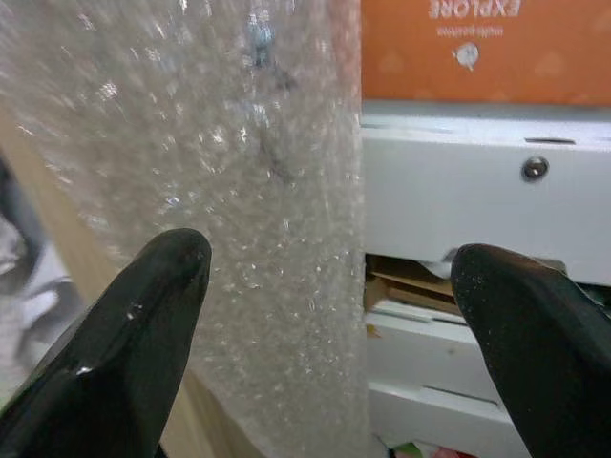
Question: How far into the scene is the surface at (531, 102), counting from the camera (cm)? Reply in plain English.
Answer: The distance from the camera to the surface at (531, 102) is 33.2 cm.

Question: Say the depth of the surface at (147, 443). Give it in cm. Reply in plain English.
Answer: In this image, the depth of the surface at (147, 443) is roughly 7.0 cm.

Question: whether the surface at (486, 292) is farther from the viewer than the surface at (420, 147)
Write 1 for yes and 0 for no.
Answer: 0

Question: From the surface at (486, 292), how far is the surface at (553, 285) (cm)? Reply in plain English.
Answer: The distance separating the surface at (486, 292) and the surface at (553, 285) is roughly 1.8 cm.

